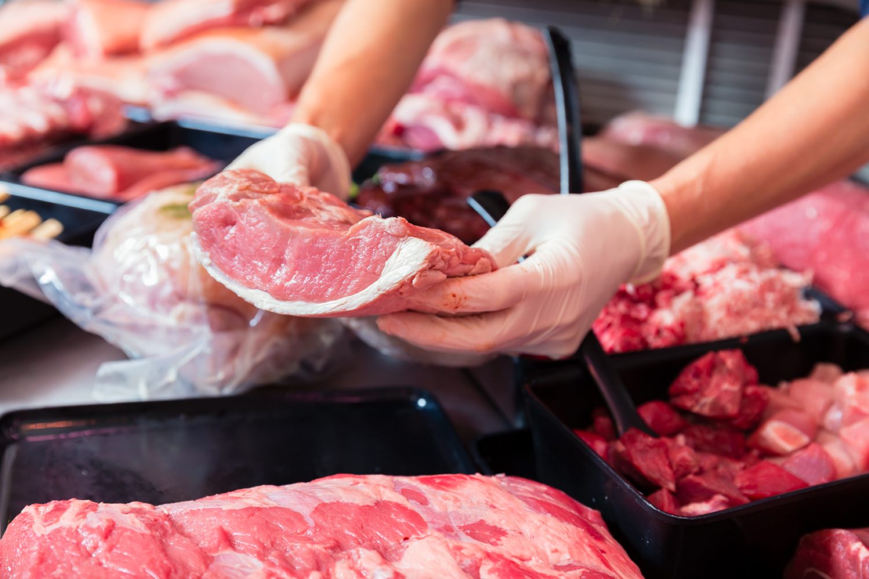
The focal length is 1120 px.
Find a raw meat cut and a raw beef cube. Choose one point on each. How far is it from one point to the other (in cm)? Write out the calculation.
Raw meat cut: at (318, 250), depth: about 60.7 cm
Raw beef cube: at (714, 384), depth: about 72.7 cm
Difference in the image plane: about 25.9 cm
Depth difference = 72.7 - 60.7 = 12.0 cm
Distance = sqrt(difference in the image plane^2 + depth difference^2) = sqrt(25.9^2 + 12.0^2) = 28.5 cm
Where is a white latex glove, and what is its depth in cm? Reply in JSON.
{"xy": [547, 277], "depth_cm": 67.2}
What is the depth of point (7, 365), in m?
0.834
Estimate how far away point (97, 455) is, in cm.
71.8
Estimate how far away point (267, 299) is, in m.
0.618
